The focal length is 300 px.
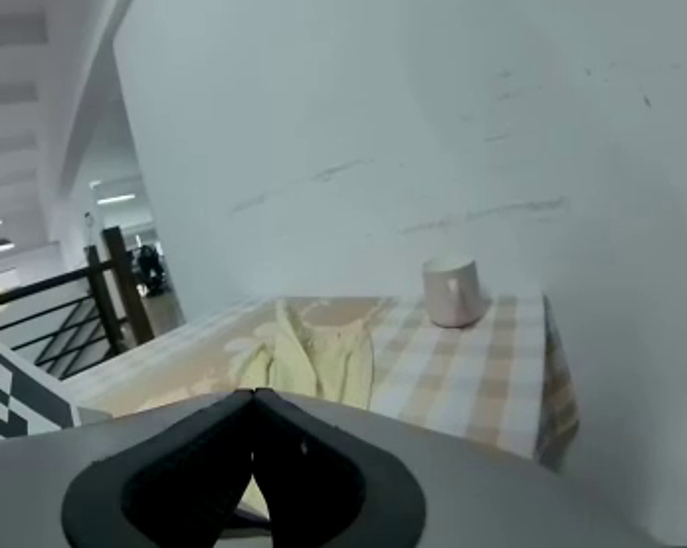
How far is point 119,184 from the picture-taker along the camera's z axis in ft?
11.073

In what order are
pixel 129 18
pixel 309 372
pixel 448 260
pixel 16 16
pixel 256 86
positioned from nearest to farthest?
pixel 309 372 → pixel 448 260 → pixel 256 86 → pixel 129 18 → pixel 16 16

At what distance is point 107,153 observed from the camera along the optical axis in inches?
119.27

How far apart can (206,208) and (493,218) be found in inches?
32.65

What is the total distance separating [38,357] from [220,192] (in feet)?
9.470

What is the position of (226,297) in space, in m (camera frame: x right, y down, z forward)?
(-0.410, 0.091, 1.010)

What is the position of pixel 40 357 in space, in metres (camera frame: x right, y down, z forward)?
(-2.801, 0.915, 1.884)

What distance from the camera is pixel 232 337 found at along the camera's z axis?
0.617 meters

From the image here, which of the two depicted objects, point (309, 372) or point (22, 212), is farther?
point (22, 212)

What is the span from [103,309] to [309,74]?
2.509m

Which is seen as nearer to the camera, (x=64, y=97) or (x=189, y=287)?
(x=189, y=287)

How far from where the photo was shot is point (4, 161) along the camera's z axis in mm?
2493

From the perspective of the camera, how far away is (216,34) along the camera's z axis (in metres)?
0.637

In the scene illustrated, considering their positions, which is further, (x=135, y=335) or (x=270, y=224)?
(x=135, y=335)

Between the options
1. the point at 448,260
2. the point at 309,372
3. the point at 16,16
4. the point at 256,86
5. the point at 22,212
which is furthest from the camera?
the point at 22,212

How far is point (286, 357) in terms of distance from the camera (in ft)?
1.589

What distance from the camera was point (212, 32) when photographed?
2.097ft

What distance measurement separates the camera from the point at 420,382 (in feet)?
1.186

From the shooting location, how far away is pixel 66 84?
4.412ft

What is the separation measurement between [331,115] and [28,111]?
4828 millimetres

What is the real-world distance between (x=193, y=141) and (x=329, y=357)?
827mm

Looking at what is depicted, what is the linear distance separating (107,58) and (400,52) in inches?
65.58

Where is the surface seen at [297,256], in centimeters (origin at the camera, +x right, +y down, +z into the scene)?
(-11.4, -4.5, 75.8)
